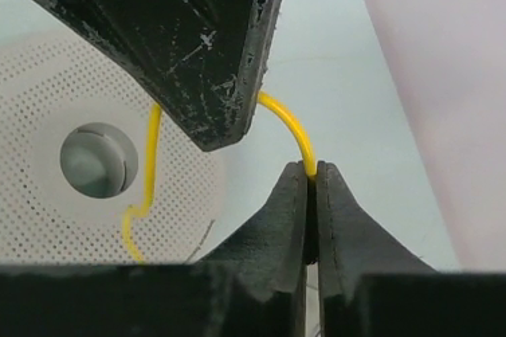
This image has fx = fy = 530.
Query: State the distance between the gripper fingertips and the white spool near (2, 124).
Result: Around 269 millimeters
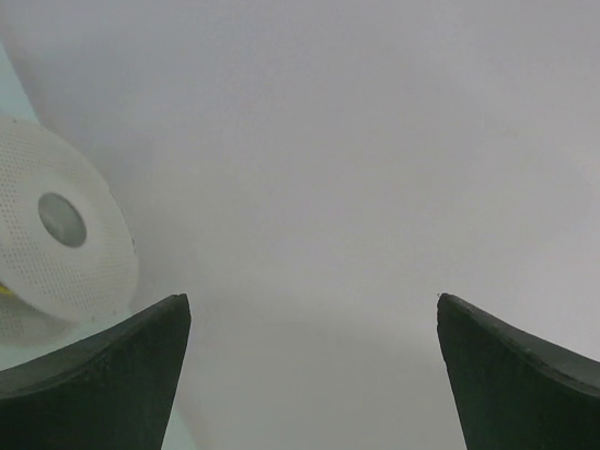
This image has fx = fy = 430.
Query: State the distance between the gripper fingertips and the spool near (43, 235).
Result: Around 309 millimeters
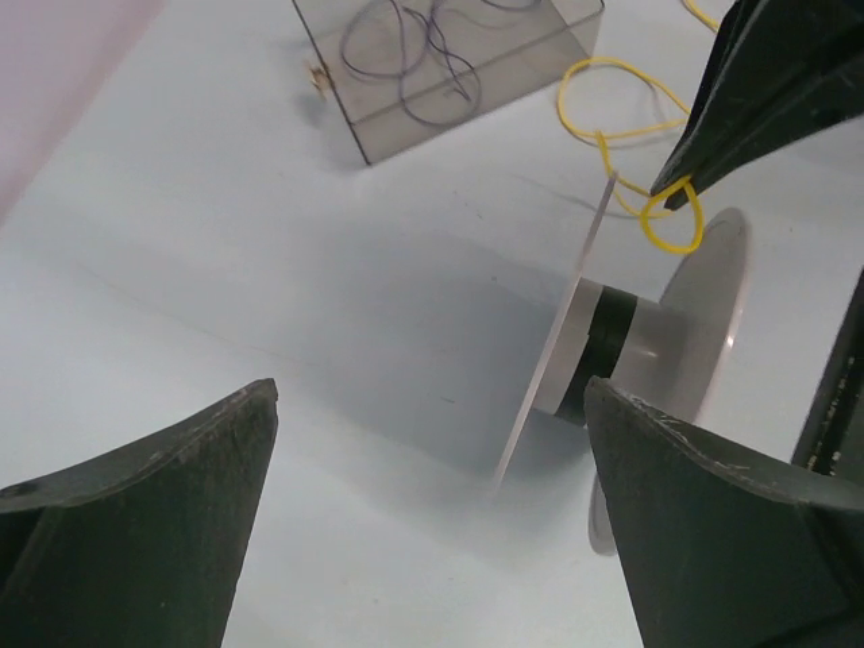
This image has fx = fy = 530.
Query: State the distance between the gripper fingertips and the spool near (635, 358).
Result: Around 148 millimeters
